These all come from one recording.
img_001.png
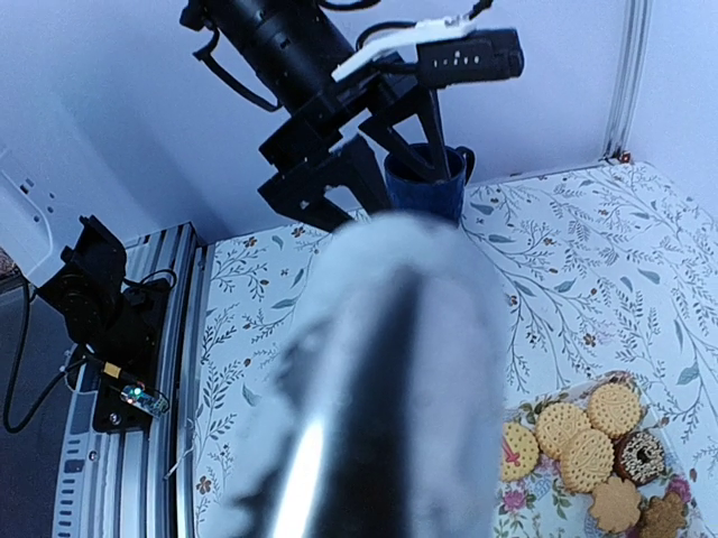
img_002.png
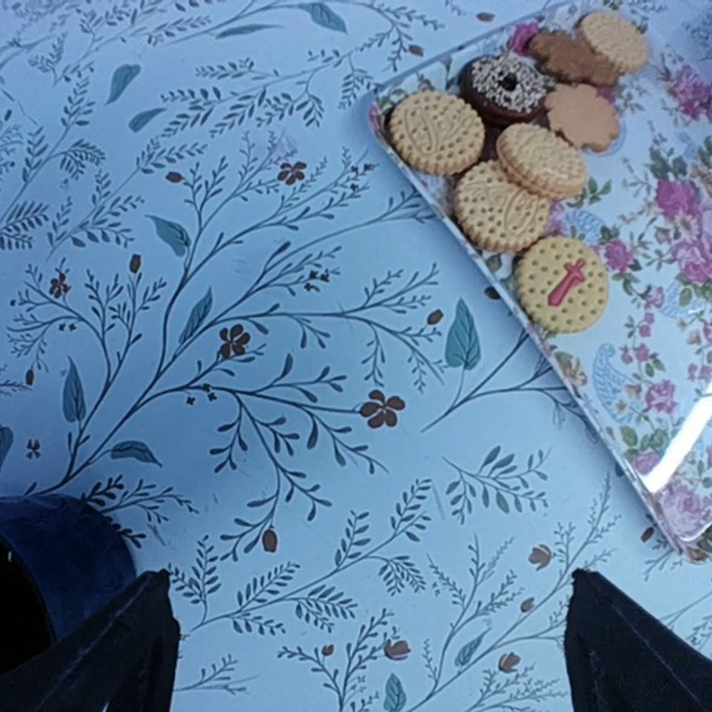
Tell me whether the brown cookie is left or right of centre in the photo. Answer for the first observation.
Right
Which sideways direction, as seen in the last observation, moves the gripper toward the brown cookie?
Right
